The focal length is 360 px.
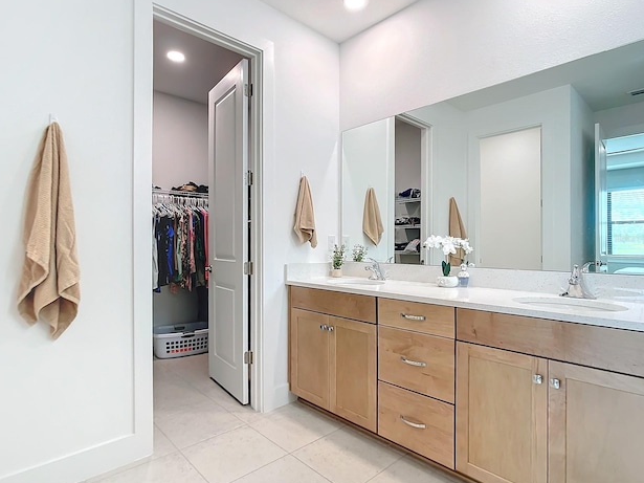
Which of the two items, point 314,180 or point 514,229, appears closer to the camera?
point 514,229

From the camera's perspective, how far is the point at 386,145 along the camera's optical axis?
268 cm

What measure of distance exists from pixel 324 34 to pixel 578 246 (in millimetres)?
2305

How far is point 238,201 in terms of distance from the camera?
259 cm

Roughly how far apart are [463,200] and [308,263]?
1.16 meters

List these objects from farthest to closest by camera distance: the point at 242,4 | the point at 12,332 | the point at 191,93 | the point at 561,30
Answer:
the point at 191,93
the point at 242,4
the point at 561,30
the point at 12,332

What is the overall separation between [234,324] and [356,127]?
178 cm

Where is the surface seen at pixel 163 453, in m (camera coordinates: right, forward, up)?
(-0.86, 1.97, -1.15)

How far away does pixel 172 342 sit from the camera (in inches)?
144

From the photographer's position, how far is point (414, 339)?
71.3 inches

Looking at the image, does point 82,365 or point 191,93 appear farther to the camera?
point 191,93

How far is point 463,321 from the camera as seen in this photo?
1631 mm

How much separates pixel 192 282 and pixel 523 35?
3.41 metres

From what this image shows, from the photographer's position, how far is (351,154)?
9.50 ft

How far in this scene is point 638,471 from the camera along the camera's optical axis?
3.98ft

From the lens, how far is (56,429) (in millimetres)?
1665

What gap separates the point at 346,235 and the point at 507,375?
1636 millimetres

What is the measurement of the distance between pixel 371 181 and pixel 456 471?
6.29 ft

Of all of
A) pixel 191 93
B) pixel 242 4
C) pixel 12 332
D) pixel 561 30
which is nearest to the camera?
pixel 12 332

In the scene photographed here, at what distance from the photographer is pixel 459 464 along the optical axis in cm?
164

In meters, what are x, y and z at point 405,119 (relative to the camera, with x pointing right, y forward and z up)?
(0.59, 2.54, 0.86)

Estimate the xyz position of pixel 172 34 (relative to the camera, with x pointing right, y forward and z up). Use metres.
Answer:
(-1.20, 2.85, 1.66)

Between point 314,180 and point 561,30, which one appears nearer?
point 561,30
